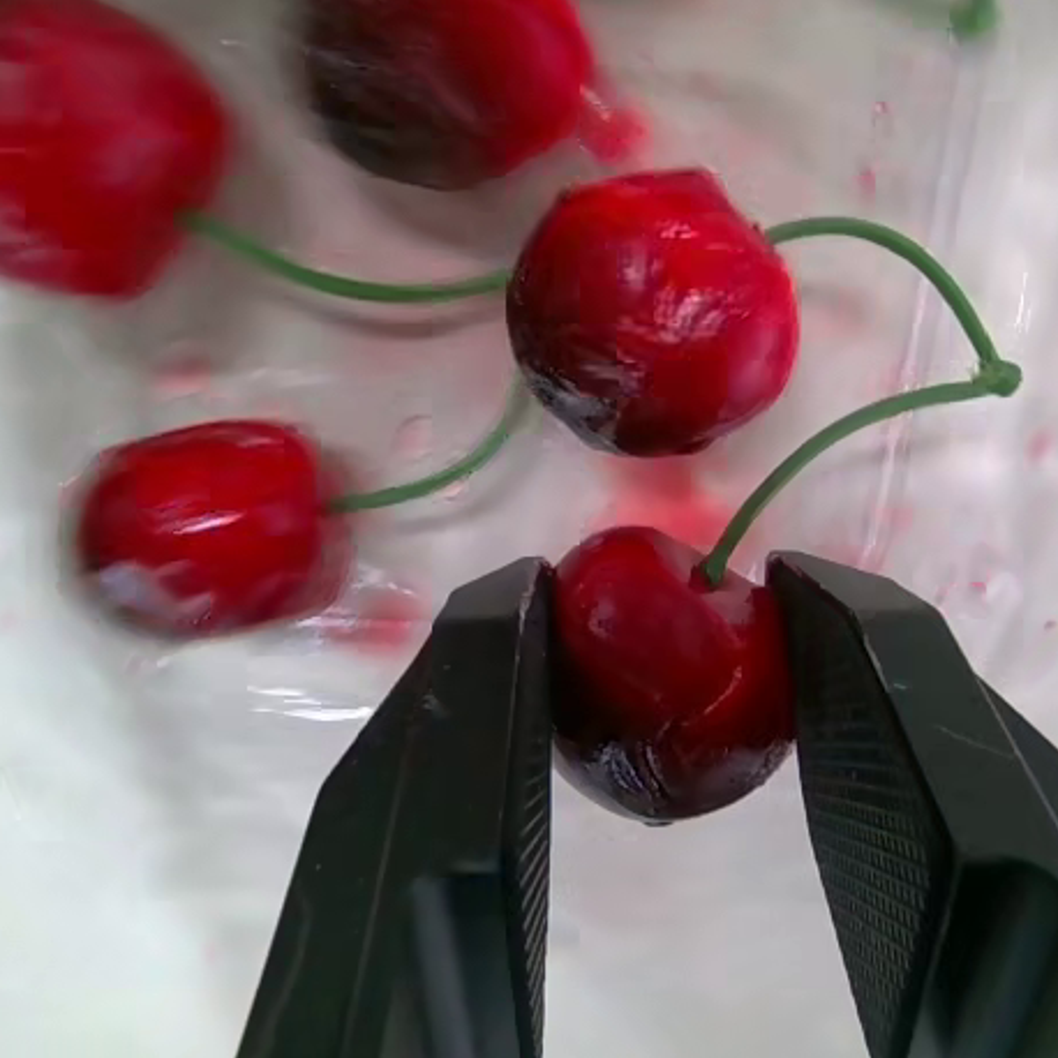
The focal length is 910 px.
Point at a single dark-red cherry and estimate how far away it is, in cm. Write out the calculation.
Position in the image: (671, 682)
Opposite edges: (673, 539), (673, 821)
Size in pixels = 821 - 539 = 282 px
Actual size: about 2.9 cm
Depth = focal length * actual size / size in pixels = 910 * 2.9 / 282 = 9.4 cm
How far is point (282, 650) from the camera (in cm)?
12.7
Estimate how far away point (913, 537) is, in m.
0.128
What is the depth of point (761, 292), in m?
0.085
